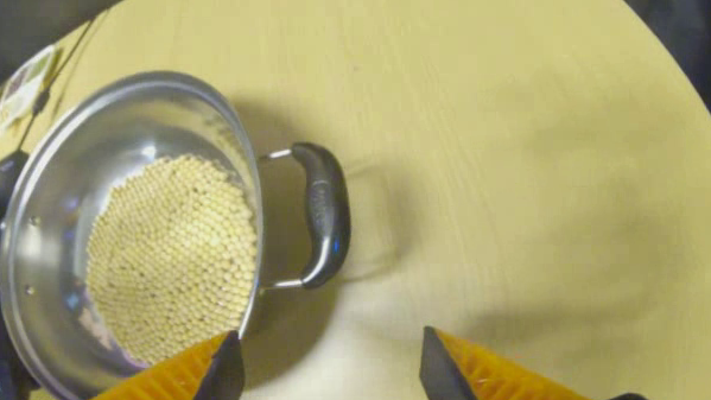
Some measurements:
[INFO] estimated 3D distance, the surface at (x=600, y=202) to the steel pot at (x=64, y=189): 17 inches.
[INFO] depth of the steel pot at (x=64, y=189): 11 inches.
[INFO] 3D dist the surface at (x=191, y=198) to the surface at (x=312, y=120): 5 inches.
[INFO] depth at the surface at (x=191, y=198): 11 inches.
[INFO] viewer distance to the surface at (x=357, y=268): 9 inches.
